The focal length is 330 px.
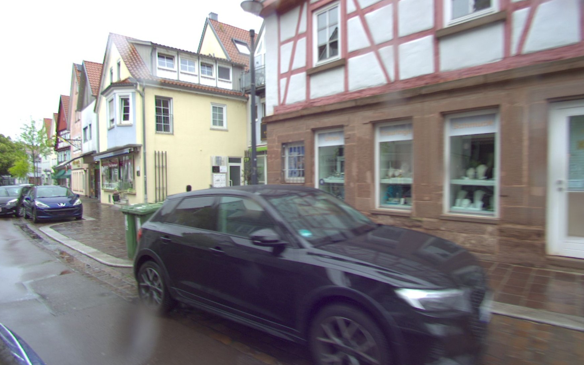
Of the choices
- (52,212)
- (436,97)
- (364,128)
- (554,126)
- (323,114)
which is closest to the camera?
(554,126)

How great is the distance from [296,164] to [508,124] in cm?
466

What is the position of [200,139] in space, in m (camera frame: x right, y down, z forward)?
(-5.16, -2.34, 18.58)

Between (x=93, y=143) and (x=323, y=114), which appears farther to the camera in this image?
(x=93, y=143)

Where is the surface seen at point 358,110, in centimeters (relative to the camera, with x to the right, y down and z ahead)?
(138, -145, 694)

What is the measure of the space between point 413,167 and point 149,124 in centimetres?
1439

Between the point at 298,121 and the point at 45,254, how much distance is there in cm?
649

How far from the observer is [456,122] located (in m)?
5.84

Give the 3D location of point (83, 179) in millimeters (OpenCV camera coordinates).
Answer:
(-19863, -297, 31238)

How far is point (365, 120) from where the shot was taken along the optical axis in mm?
6724

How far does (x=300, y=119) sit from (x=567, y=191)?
16.9 ft

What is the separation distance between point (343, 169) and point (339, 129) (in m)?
1.09

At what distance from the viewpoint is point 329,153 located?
8227 mm

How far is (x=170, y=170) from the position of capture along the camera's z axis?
17.5 metres

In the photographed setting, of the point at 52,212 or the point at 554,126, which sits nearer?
the point at 554,126

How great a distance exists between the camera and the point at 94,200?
91.1 ft

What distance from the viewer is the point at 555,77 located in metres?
4.76

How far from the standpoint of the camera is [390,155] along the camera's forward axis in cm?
718

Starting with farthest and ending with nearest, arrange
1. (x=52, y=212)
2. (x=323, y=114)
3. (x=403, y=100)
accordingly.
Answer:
(x=52, y=212)
(x=323, y=114)
(x=403, y=100)

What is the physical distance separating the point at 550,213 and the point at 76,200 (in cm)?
1570

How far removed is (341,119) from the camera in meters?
7.25

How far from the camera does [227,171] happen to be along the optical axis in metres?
19.7

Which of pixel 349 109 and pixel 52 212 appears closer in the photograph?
pixel 349 109
